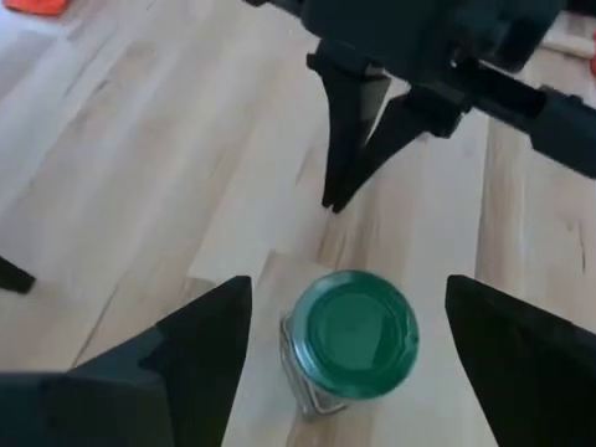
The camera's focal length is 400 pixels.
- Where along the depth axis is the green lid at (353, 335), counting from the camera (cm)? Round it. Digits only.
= 14
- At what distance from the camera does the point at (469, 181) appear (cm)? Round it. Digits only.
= 30
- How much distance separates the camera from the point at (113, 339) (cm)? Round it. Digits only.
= 24
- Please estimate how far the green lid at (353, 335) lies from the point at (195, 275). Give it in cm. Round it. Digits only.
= 14
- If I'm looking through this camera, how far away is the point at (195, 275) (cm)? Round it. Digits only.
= 26
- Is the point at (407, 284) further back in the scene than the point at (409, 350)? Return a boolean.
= true
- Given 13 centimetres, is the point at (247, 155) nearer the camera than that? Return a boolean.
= false
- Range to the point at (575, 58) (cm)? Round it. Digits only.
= 37
